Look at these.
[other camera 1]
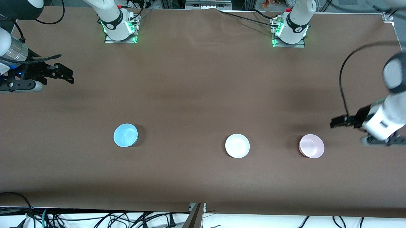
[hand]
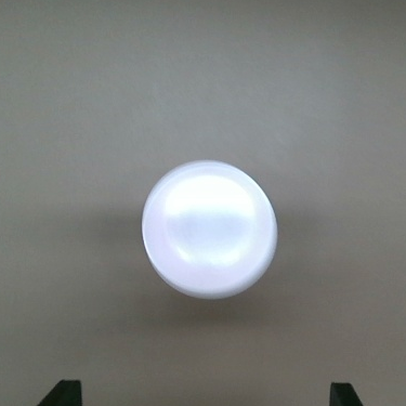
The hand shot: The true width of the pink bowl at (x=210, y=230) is 5 in.
